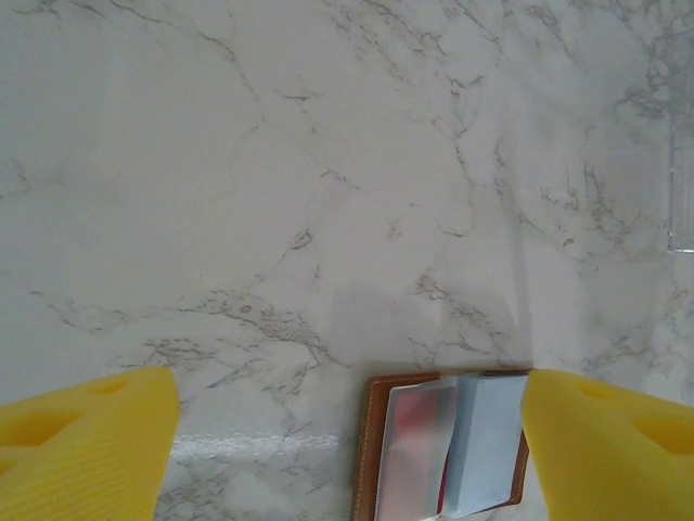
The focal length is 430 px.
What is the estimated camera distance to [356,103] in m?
0.227

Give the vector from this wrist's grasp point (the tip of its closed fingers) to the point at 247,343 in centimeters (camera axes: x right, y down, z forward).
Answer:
(-5.0, 1.3, 11.6)

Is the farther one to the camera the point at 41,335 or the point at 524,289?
the point at 524,289

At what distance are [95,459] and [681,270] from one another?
1.726 feet

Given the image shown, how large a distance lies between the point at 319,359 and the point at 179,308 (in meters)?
0.080

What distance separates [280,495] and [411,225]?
0.168 metres

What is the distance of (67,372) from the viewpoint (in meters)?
0.174

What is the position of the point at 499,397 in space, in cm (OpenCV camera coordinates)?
(10.6, 9.5, 29.0)

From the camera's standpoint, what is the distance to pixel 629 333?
391 mm

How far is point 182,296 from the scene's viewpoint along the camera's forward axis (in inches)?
7.63

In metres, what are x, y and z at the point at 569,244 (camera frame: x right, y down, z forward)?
(0.176, -0.011, 0.331)

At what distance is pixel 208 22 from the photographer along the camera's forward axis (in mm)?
187

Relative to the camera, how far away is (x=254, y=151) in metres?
0.203

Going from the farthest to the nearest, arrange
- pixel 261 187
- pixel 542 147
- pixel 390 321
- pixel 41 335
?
pixel 542 147, pixel 390 321, pixel 261 187, pixel 41 335

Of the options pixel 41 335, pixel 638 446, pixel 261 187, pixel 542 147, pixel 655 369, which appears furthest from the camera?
pixel 655 369

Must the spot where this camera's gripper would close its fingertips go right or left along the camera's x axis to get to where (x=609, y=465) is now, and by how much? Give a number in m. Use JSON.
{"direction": "right", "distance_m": 0.040}

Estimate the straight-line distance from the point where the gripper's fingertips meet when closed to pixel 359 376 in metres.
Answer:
0.156

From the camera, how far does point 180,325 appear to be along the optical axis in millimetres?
195

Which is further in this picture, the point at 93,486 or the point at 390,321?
the point at 390,321

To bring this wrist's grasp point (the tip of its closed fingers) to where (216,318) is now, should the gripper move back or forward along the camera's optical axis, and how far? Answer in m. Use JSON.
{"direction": "forward", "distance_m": 0.107}

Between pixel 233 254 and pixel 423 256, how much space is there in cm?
11.6

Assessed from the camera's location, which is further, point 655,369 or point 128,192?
point 655,369

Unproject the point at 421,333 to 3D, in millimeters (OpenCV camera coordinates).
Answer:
(47, 47, 266)

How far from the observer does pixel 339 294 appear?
23.4 centimetres

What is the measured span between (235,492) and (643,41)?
450 mm

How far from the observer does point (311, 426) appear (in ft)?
0.767

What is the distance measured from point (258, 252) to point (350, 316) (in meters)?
0.065
